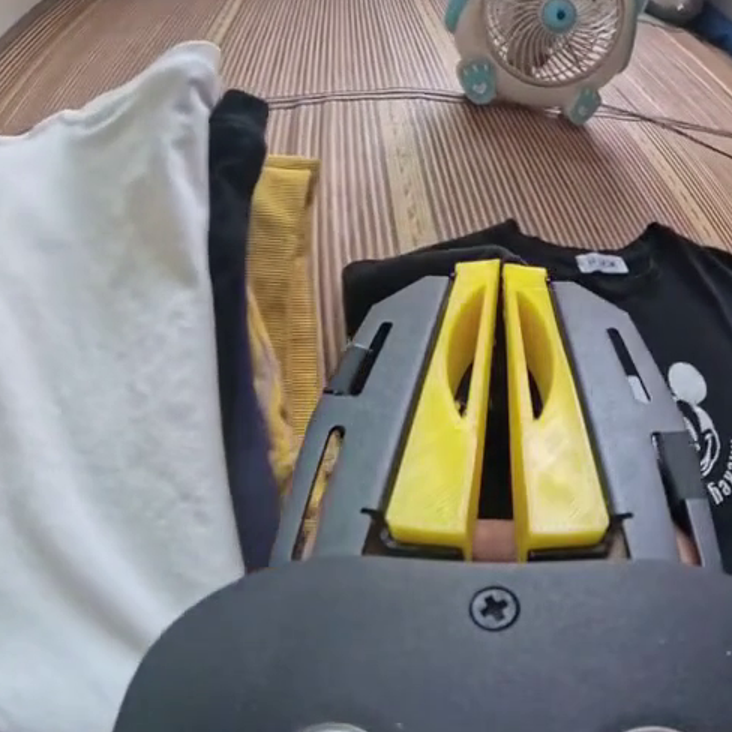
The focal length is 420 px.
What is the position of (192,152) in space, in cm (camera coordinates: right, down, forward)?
(-9.6, -10.2, 19.7)

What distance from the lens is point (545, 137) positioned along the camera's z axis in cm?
55.5

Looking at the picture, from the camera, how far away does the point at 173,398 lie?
17.4 centimetres

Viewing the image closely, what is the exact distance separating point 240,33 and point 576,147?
27.96 inches

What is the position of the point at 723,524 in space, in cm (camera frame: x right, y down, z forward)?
(34.2, 18.5, 31.1)

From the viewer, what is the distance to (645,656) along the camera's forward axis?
41mm

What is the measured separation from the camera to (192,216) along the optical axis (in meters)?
0.194

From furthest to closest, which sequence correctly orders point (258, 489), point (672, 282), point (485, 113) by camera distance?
1. point (485, 113)
2. point (672, 282)
3. point (258, 489)

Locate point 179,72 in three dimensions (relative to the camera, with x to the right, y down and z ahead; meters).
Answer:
(-0.116, -0.149, 0.192)

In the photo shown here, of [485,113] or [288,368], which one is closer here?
[288,368]

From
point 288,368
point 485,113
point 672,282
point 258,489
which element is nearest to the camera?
point 258,489

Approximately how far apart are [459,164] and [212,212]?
16.14 inches

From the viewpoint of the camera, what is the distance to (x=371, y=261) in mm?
400

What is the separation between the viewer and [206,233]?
202mm

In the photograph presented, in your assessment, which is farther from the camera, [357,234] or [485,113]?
[485,113]

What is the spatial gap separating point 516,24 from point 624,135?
0.290m

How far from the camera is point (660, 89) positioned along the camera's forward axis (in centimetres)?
67.5

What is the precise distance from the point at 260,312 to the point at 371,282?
0.456 feet

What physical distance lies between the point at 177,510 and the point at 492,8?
2.245ft

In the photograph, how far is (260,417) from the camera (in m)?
0.228

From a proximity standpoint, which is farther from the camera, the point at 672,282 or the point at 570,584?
the point at 672,282

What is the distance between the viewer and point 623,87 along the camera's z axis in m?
0.662

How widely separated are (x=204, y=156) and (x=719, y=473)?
52.5 centimetres
